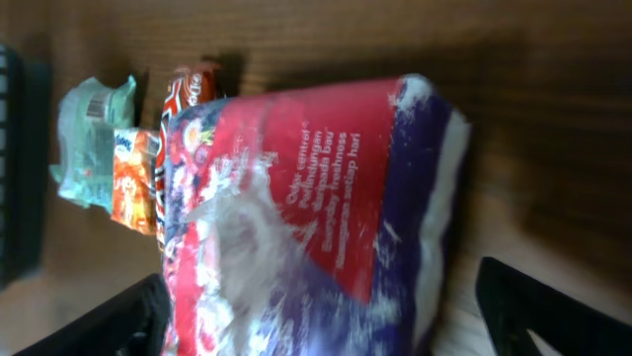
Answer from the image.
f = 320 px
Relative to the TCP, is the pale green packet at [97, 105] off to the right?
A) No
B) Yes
A
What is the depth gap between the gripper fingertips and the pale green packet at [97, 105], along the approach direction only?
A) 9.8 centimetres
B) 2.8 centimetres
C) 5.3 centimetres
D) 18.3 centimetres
D
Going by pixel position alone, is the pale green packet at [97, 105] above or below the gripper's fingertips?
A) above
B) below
A
